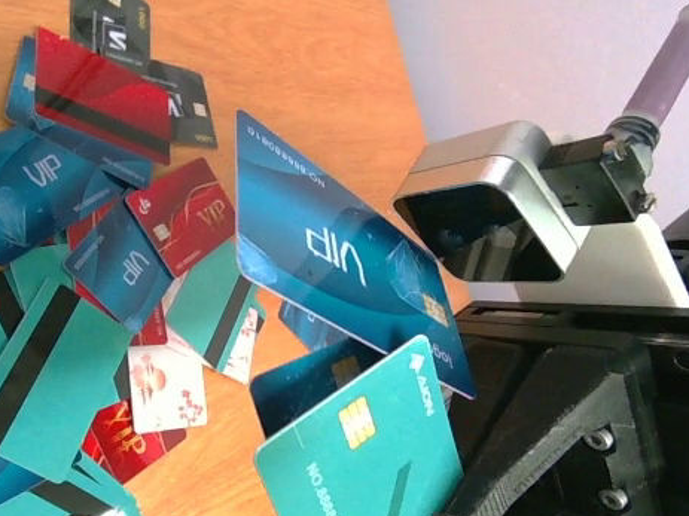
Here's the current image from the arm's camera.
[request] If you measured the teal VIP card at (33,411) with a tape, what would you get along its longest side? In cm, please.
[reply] The longest side of the teal VIP card at (33,411) is approximately 8.4 cm.
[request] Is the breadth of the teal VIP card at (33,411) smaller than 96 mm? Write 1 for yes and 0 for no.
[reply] 1
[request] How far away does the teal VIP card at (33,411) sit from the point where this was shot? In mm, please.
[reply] The teal VIP card at (33,411) is at a depth of 267 mm.
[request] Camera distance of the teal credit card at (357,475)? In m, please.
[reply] The depth of the teal credit card at (357,475) is 0.138 m.
